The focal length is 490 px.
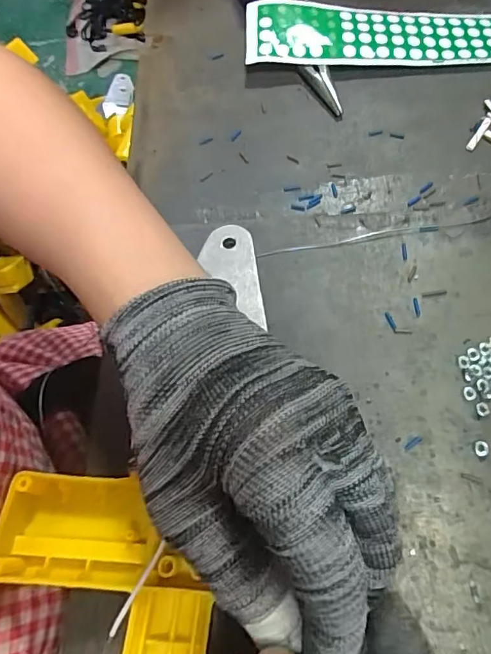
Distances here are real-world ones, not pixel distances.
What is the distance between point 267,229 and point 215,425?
6.96 inches

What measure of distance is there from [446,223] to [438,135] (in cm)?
7.2

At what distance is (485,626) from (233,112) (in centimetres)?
33.4

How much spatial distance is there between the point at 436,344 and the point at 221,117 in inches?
8.72

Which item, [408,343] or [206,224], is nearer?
[408,343]

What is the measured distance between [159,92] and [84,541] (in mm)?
290

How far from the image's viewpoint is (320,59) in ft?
1.097

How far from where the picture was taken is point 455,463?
261mm

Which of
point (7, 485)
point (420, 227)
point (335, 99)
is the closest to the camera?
point (7, 485)

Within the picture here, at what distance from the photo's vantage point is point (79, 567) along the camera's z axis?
263 millimetres

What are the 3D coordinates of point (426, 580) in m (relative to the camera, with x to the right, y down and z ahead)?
(0.087, 0.114, 0.252)

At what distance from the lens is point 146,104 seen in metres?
0.352

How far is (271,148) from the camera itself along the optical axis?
330 mm

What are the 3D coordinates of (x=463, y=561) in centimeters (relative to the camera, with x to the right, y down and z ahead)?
(10.6, 10.7, 25.1)

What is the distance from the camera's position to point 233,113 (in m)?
0.345

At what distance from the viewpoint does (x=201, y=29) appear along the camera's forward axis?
37.4 cm

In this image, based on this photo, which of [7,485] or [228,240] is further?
[228,240]

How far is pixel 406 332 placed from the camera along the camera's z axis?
0.921 feet

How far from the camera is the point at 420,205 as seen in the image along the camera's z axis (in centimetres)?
30.4

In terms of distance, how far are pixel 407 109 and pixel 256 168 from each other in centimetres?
12.3

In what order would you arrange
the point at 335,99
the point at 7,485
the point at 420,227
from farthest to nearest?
1. the point at 335,99
2. the point at 420,227
3. the point at 7,485

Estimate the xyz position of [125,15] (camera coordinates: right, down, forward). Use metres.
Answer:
(-0.378, -0.983, 1.394)
